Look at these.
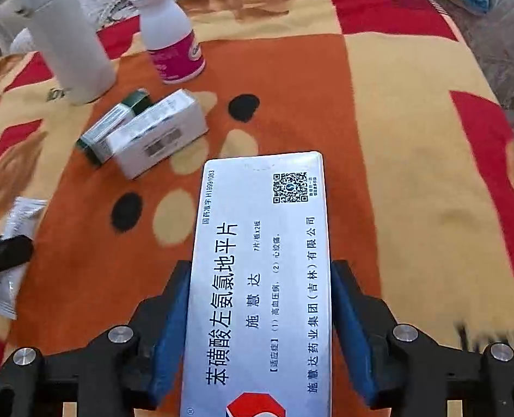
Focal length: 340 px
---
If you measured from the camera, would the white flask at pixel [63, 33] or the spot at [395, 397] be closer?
spot at [395, 397]
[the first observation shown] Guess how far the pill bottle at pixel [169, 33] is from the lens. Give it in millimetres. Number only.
262
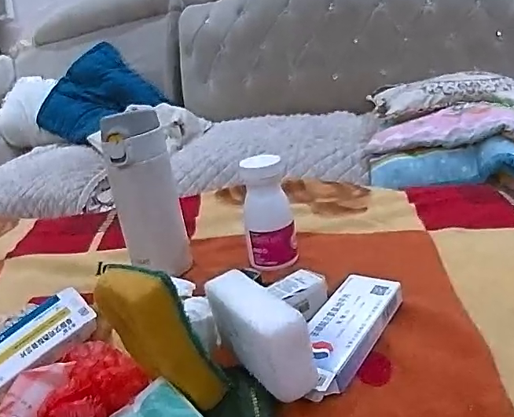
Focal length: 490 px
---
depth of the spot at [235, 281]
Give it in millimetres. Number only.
318
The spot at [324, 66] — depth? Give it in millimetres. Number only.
1561
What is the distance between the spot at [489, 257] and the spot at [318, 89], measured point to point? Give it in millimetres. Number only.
1250
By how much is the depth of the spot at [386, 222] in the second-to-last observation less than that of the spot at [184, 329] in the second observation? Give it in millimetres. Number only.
97
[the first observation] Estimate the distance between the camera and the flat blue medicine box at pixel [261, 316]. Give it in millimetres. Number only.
98
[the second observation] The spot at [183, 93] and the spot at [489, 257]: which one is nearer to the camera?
spot at [489, 257]
